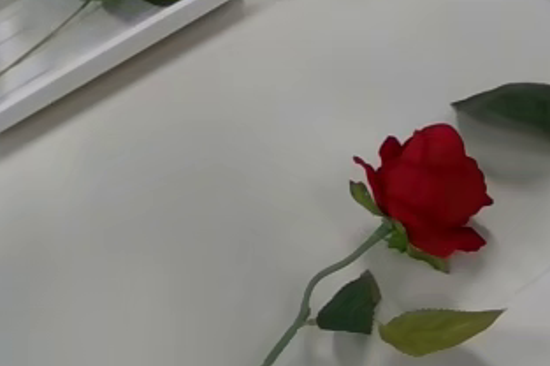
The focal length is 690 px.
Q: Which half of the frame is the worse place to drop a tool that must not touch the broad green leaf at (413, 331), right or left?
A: Right.
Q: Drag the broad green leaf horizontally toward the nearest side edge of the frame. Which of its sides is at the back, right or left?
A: Left.
